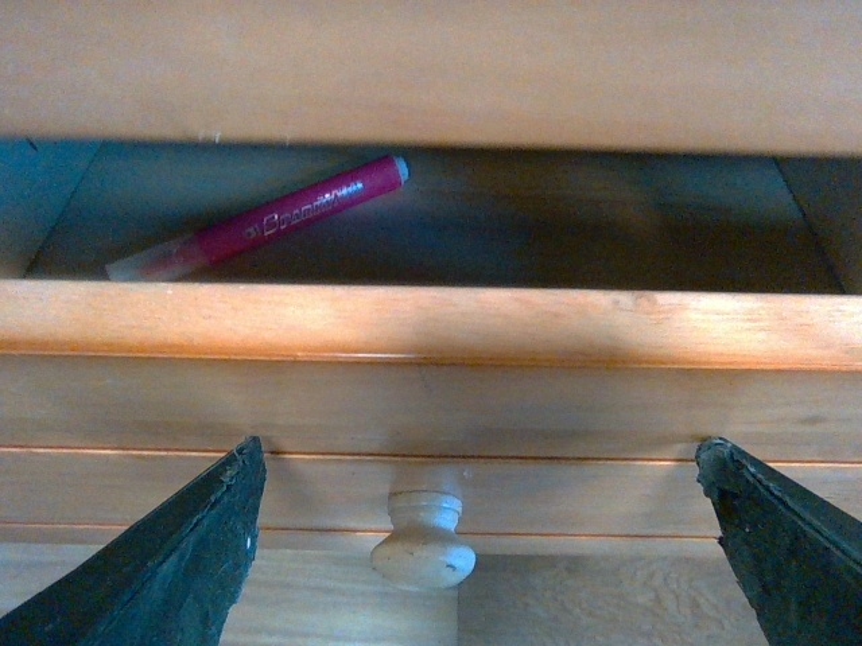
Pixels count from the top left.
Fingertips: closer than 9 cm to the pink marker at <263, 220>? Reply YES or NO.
NO.
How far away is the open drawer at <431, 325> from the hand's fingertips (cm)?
3.5
